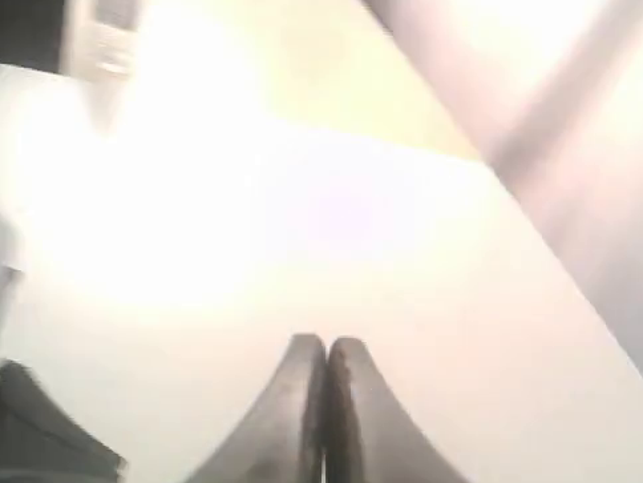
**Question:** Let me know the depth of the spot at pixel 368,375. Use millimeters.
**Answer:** 104 millimeters

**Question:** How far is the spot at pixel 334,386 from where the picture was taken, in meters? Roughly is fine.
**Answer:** 0.10 meters

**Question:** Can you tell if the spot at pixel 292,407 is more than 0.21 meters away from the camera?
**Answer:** no

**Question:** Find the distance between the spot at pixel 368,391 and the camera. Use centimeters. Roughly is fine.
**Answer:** 10 centimeters

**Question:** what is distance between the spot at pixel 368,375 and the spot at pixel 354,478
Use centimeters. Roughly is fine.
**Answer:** 3 centimeters

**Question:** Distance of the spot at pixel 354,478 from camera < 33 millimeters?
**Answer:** no

